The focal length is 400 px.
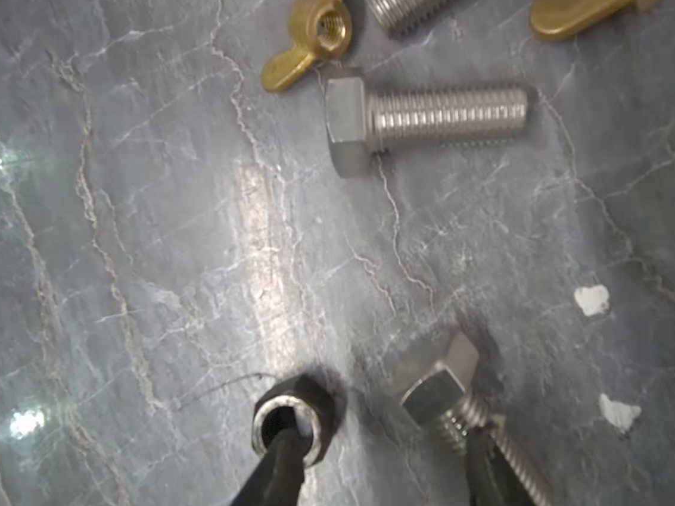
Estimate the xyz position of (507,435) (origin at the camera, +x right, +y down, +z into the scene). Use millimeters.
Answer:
(49, 48, 113)

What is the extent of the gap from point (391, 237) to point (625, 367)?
7.2 cm

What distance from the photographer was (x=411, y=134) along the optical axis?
0.10 m

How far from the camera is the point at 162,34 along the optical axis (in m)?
0.13

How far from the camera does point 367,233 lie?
0.389ft

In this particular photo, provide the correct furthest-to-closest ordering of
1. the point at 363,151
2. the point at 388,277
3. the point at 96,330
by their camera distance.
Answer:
the point at 96,330
the point at 388,277
the point at 363,151

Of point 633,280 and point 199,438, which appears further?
point 199,438

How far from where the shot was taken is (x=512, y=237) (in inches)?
4.30

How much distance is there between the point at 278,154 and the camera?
0.12m

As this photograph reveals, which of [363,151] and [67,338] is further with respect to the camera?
[67,338]

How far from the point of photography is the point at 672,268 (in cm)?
10.0

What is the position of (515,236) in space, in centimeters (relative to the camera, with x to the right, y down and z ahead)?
(5.0, -0.4, 10.9)

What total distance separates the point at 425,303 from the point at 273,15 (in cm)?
9.3

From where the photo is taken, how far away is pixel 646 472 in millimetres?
105

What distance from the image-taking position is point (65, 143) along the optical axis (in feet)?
0.46

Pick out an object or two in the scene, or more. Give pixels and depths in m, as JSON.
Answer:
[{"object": "dark nut", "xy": [290, 417], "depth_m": 0.125}, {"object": "silver bolt", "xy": [442, 389], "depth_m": 0.094}]

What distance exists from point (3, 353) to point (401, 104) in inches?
5.96
